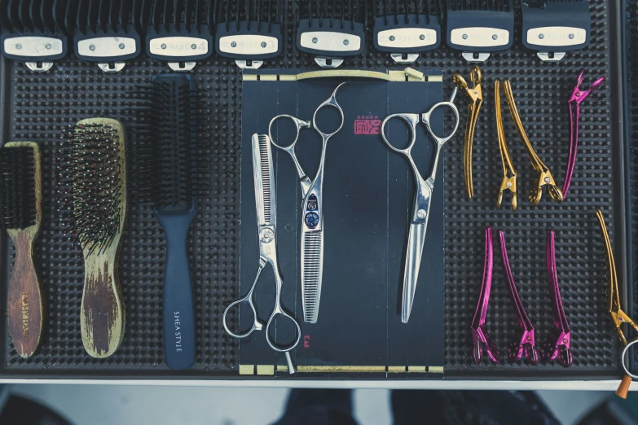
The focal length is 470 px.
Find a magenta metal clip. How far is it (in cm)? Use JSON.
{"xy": [558, 313], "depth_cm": 33.9}
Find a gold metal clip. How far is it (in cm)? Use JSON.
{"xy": [470, 120], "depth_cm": 34.6}
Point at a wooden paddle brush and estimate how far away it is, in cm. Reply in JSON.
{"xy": [98, 224], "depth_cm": 33.5}
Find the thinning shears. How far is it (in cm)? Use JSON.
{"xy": [310, 208], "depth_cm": 34.4}
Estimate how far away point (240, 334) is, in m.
0.351
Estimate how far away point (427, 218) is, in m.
0.347
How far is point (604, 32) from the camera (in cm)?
35.9
